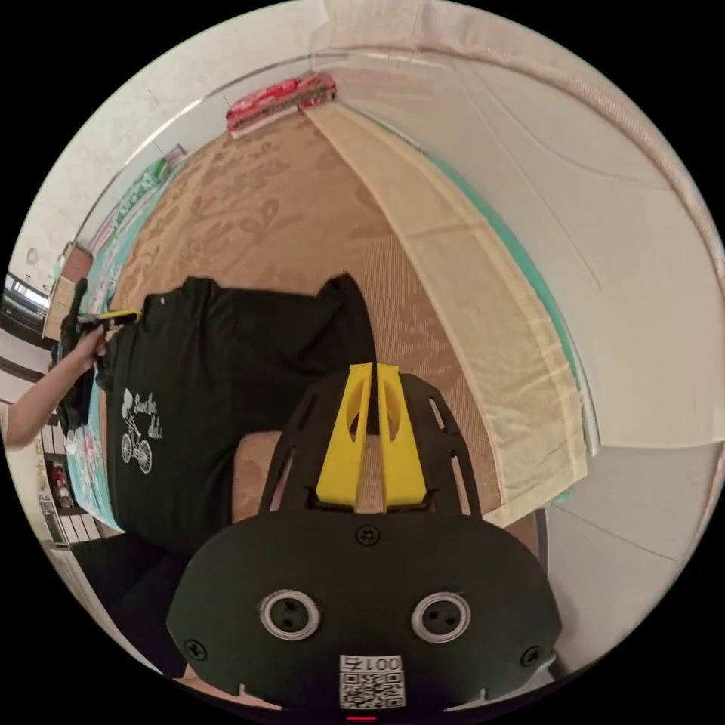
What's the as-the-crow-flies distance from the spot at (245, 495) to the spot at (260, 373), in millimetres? 153 millimetres
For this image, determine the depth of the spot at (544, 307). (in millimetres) 202 millimetres
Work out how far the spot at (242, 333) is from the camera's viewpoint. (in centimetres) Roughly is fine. 25 centimetres
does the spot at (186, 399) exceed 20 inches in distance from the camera no
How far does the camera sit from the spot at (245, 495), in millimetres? 210 millimetres
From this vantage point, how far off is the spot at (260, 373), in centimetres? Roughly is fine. 23 centimetres
